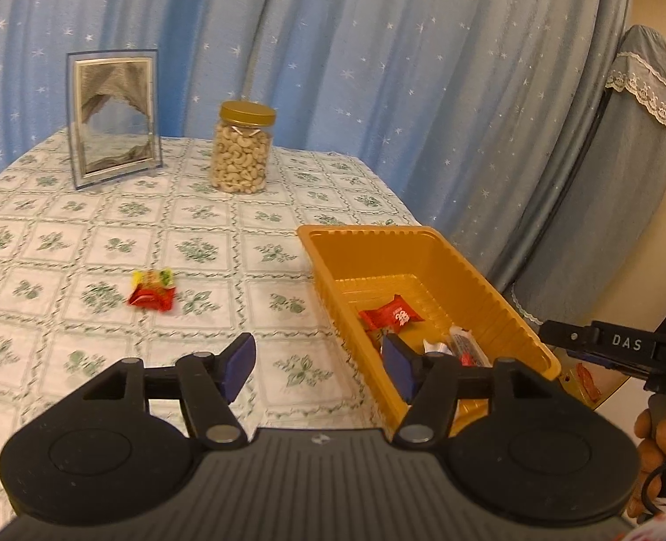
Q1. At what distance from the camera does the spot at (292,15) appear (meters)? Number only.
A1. 0.596

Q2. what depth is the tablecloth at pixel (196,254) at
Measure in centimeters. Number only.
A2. 37.2

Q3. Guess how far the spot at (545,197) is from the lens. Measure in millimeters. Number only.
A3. 1111

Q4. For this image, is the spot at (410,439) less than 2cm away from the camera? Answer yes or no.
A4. no

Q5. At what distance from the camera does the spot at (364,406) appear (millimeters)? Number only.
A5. 276

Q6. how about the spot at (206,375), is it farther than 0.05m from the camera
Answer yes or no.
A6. yes

